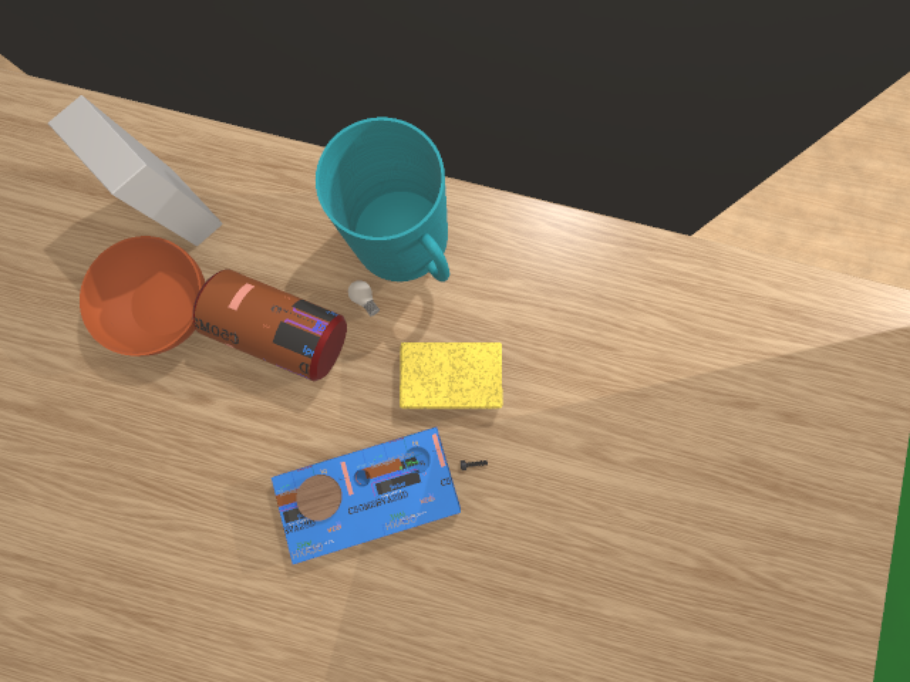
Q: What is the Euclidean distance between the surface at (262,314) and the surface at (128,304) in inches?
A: 7 inches
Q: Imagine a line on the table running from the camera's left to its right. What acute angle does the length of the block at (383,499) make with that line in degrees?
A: 17 degrees
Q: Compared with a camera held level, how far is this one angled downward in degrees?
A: 82 degrees
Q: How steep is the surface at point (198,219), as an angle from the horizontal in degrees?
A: 90 degrees
